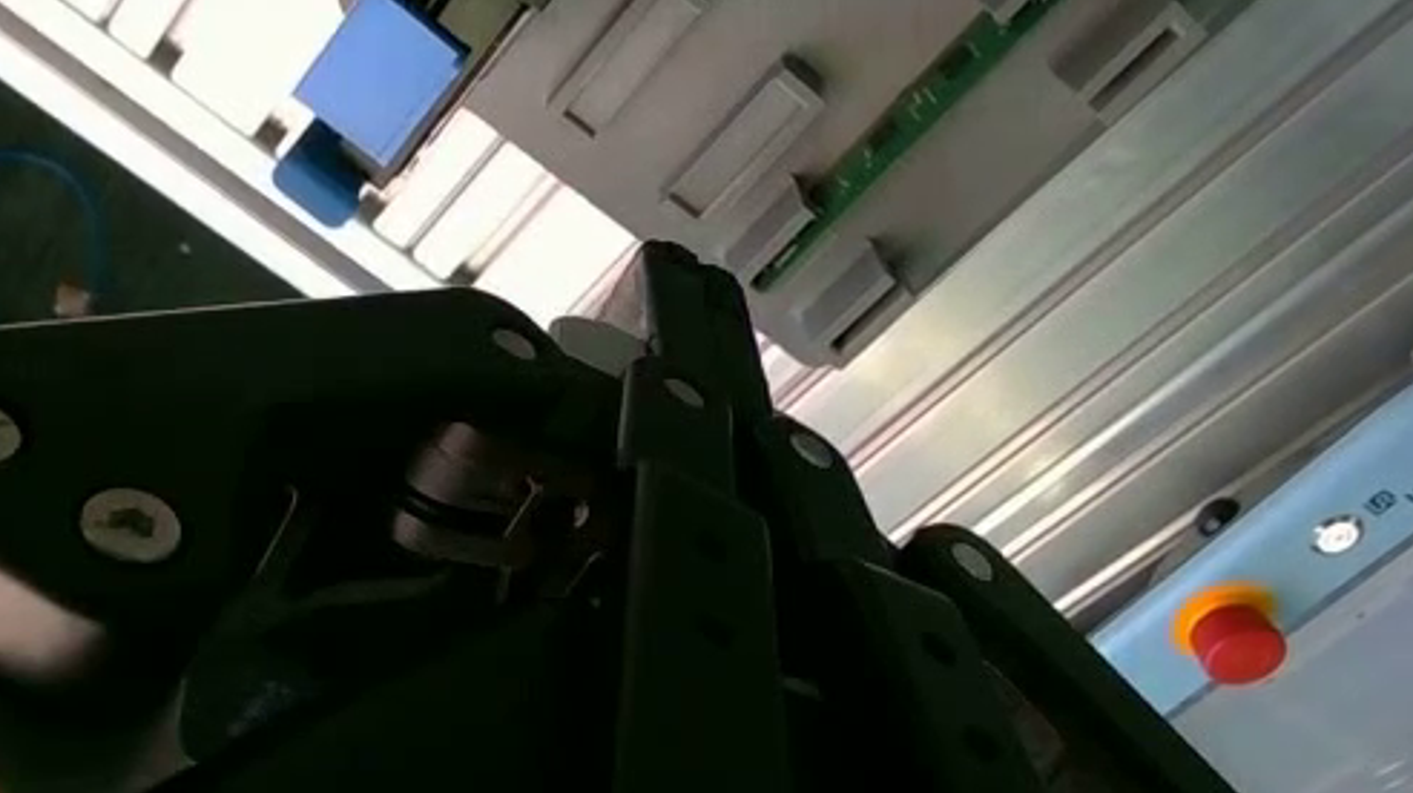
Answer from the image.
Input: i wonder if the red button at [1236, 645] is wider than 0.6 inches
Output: Yep.
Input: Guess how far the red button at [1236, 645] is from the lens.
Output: 39.9 centimeters.
